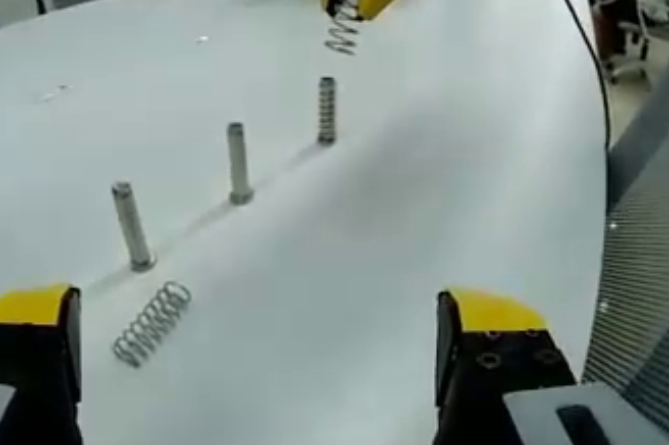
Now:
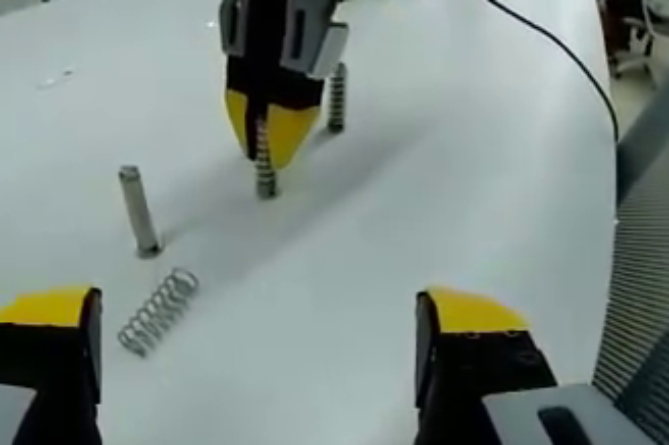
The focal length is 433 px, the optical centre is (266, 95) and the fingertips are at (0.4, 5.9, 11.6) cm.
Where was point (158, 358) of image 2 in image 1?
[151, 368]
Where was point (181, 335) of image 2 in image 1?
[174, 345]
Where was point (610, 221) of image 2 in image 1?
[602, 225]
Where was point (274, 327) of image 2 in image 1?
[265, 337]
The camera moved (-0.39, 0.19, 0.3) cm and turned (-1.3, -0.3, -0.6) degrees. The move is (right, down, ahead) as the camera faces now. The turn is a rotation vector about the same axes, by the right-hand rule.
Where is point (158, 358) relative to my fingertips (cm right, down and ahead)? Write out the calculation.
Match in image 1: (151, 368)
Lens distortion: too large to triangulate
Estimated depth ≈ 17.2 cm
Right of the camera ≈ -5.1 cm
Down from the camera ≈ 12.3 cm
From the fingertips = (right, down, depth) - fingertips = (-5.1, 12.3, 17.2) - (0.4, 5.9, 11.6) = (-5.5, 6.4, 5.6) cm
Would closing now pinch that exact spot? no
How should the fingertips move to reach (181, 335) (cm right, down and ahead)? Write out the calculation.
Match in image 1: (174, 345)
Lens distortion: too large to triangulate
Estimated depth ≈ 18.6 cm
Right of the camera ≈ -4.1 cm
Down from the camera ≈ 11.7 cm
From the fingertips = (right, down, depth) - fingertips = (-4.1, 11.7, 18.6) - (0.4, 5.9, 11.6) = (-4.5, 5.8, 7.0) cm
Would closing now pinch that exact spot? no
